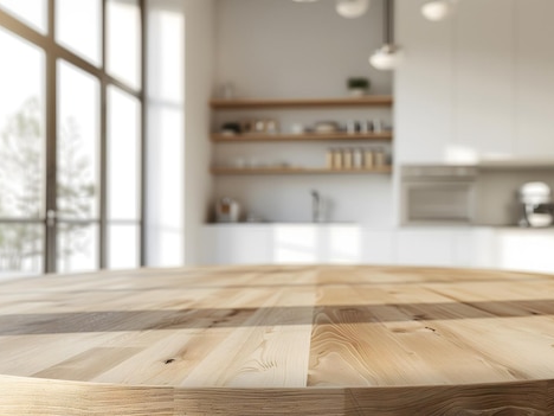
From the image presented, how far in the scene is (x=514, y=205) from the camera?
4595 millimetres

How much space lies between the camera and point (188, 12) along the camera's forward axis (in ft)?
13.9

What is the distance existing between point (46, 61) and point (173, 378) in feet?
9.30

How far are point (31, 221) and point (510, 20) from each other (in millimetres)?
3718

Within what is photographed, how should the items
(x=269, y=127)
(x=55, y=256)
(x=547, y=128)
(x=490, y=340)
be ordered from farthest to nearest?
(x=269, y=127) → (x=547, y=128) → (x=55, y=256) → (x=490, y=340)

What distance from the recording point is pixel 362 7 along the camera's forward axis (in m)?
2.21

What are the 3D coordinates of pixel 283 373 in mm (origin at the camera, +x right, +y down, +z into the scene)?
(7, 171, 555)

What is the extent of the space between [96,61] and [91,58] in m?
0.06

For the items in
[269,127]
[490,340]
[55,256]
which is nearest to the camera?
[490,340]

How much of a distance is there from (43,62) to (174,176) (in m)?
1.41

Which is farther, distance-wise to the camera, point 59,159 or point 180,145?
point 180,145

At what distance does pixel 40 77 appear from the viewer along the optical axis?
292 centimetres

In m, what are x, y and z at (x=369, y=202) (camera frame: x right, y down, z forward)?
(0.85, -0.05, 4.87)

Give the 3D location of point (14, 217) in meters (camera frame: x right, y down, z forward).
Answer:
(-1.28, 0.05, 2.67)

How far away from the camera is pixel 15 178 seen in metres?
2.69

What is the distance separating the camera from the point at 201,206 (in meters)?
4.58

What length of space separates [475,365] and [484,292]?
2.20ft

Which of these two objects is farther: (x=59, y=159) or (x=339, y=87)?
(x=339, y=87)

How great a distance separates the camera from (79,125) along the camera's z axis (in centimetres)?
336

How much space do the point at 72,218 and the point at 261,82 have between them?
2409 mm

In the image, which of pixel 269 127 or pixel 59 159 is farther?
pixel 269 127

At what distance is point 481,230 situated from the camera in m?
4.07

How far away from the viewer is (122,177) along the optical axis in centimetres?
395
